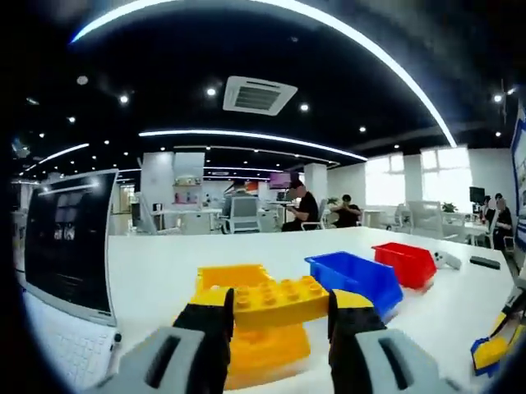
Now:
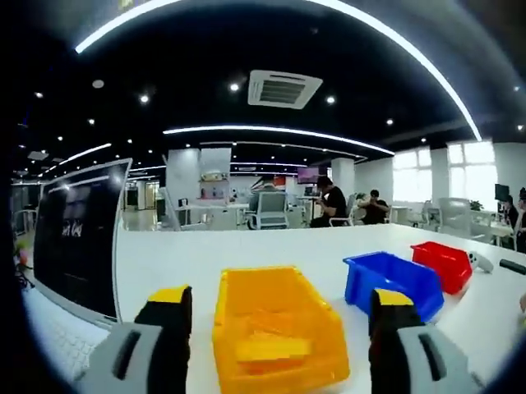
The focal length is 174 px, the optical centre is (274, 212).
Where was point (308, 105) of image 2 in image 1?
[282, 112]
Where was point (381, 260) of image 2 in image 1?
[342, 259]
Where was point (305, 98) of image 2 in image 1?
[279, 105]
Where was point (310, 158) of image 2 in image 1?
[282, 163]
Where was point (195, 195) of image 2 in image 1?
[169, 200]
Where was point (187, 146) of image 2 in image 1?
[162, 149]
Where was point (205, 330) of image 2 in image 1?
hidden
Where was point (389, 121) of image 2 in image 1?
[362, 129]
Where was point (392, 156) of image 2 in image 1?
[364, 162]
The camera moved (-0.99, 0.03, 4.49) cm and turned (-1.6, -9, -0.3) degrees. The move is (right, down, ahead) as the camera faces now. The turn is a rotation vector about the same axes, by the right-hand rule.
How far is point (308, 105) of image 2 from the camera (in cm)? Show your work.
Match in image 1: (282, 112)
Lens distortion: too large to triangulate
Estimated depth ≈ 280.4 cm
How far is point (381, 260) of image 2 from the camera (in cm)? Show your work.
Match in image 1: (342, 259)
Lens distortion: too large to triangulate
Estimated depth ≈ 29.0 cm
